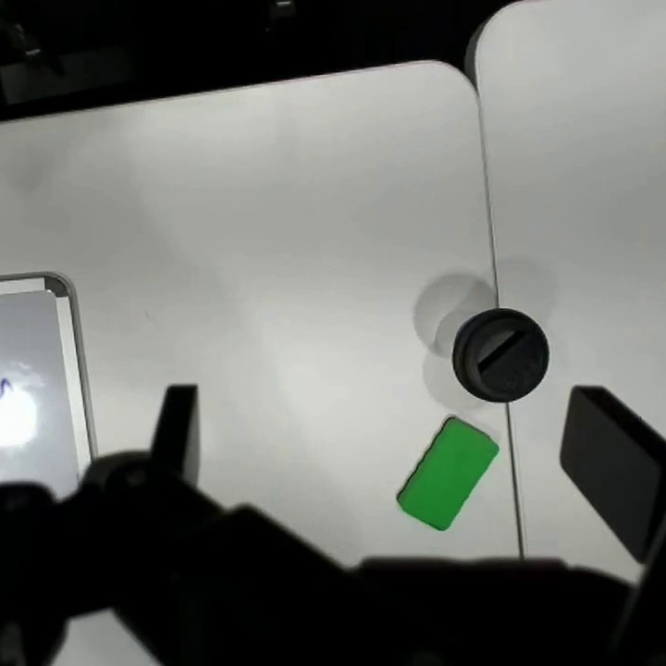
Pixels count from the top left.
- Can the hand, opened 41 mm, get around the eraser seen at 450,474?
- No
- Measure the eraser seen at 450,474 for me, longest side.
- In real life, the eraser seen at 450,474 is about 105 mm long.
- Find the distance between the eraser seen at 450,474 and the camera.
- The eraser seen at 450,474 has a depth from the camera of 653 mm.
